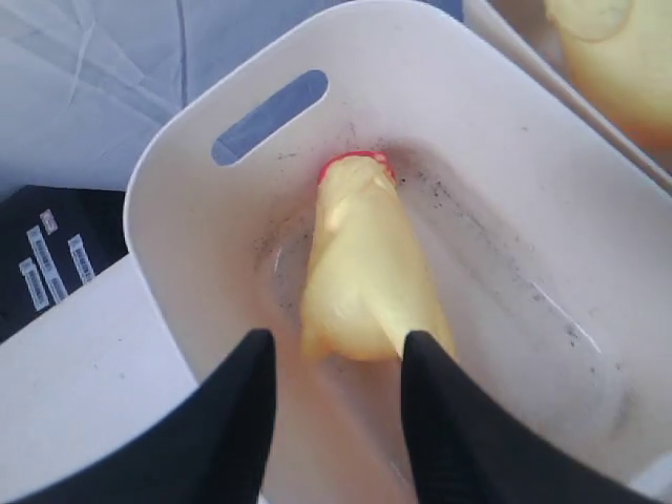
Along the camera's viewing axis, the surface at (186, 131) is 25 centimeters out.
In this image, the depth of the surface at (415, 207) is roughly 36 centimeters.
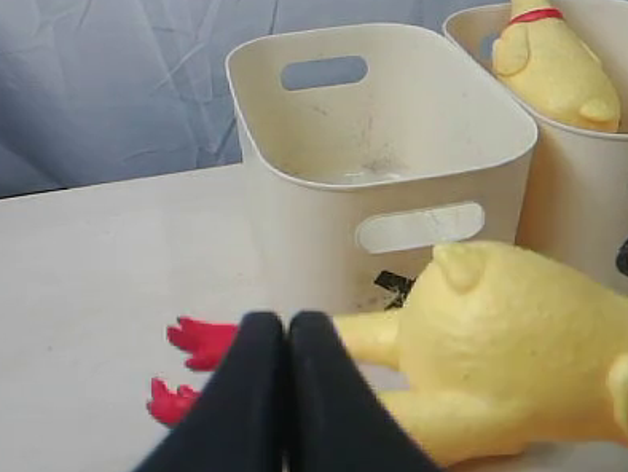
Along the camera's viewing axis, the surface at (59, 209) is 69 centimeters out.
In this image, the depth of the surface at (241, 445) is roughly 8 centimeters.
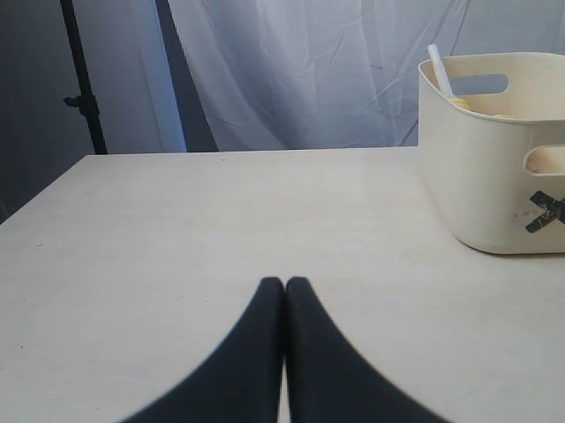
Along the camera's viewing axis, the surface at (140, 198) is 59 centimeters out.
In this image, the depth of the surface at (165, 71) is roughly 102 centimeters.
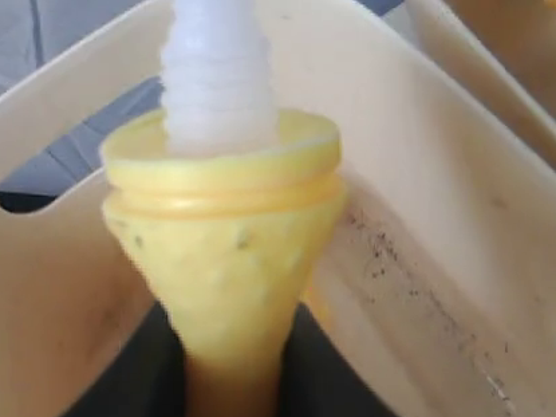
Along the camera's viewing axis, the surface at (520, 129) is 15 centimeters out.
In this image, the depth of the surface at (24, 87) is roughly 19 centimeters.
